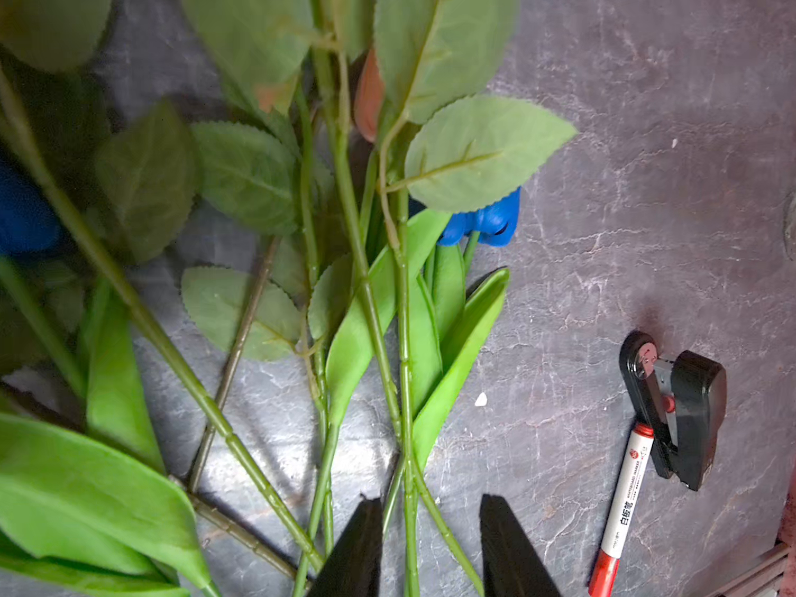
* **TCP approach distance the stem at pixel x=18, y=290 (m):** 0.03
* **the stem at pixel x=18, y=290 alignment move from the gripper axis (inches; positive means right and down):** -5, -2
